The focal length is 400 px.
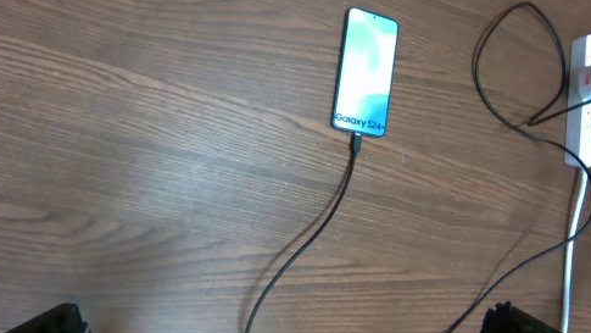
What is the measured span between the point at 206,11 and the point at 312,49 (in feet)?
0.437

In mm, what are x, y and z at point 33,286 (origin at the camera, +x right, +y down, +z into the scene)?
(-261, 119, 374)

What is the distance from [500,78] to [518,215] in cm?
20.7

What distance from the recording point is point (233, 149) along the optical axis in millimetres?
455

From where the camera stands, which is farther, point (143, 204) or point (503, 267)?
point (503, 267)

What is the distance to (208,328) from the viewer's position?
0.435 m

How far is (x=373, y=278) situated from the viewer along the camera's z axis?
1.687 feet

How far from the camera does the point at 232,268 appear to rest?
1.468 ft

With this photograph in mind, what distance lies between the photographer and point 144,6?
0.428 meters

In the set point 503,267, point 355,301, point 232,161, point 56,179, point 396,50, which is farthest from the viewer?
point 503,267

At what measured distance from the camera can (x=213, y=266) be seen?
1.443 feet

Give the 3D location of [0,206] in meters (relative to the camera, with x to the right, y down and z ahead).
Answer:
(-0.288, 0.039, 0.368)

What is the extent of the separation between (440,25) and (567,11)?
26.1cm

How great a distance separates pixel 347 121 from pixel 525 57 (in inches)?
13.20

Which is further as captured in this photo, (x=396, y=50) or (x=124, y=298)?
(x=396, y=50)

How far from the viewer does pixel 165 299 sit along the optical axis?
0.419 meters

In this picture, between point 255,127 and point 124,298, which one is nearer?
point 124,298

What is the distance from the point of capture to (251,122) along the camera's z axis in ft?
1.524

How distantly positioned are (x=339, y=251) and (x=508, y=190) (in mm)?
294

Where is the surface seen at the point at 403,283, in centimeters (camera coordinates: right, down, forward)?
(14.5, 15.7, 53.1)

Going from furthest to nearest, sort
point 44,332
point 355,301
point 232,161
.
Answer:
point 355,301 → point 232,161 → point 44,332

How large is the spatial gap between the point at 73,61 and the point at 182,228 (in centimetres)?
20.6

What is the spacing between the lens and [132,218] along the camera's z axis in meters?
0.411
